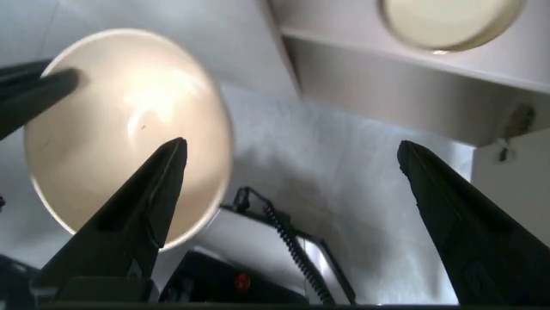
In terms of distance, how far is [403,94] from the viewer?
586mm

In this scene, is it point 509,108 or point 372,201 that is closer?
point 509,108

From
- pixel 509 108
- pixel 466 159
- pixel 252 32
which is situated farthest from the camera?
pixel 466 159

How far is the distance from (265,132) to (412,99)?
14.47 inches

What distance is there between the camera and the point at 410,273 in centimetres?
65.2

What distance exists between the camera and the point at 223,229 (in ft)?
1.827

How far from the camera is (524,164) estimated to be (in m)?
0.399

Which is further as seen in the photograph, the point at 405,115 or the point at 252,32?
the point at 405,115

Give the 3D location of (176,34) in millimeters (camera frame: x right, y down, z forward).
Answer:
(-151, -183, 429)

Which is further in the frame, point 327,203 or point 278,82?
point 327,203

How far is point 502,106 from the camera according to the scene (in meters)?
0.508

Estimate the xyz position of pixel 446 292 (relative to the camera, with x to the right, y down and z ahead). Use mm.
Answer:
(389, 315, 634)

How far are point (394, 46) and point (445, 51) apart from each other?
2.18 inches

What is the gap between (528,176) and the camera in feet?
1.278

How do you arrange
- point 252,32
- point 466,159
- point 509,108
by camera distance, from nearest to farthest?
1. point 252,32
2. point 509,108
3. point 466,159

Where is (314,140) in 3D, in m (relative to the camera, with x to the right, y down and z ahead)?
(0.102, -0.033, 0.741)

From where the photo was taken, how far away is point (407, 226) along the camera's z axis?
665 millimetres

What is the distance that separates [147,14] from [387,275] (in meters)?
0.709

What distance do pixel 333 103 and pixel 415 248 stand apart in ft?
1.277

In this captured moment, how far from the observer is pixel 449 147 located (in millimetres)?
664

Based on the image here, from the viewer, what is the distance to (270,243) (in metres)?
0.538

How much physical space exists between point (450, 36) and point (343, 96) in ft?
0.974

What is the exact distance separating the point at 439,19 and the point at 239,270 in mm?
525
